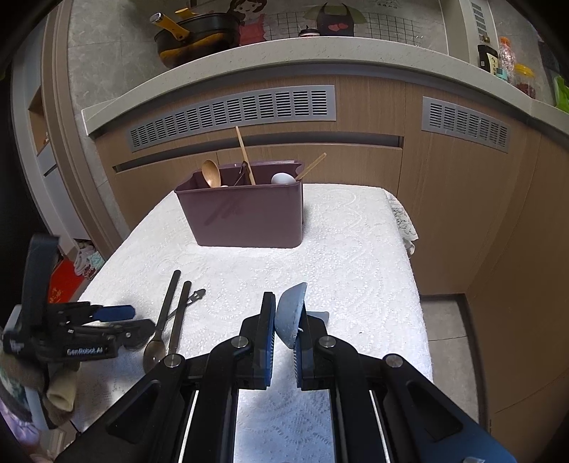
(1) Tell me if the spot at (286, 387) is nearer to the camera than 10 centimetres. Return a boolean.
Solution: False
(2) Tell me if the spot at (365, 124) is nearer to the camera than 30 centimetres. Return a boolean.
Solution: False
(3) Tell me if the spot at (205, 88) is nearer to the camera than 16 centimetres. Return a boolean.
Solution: False
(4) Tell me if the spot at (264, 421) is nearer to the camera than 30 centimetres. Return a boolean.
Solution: True
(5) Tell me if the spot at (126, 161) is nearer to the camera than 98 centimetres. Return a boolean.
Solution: True
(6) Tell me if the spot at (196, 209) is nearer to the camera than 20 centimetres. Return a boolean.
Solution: False
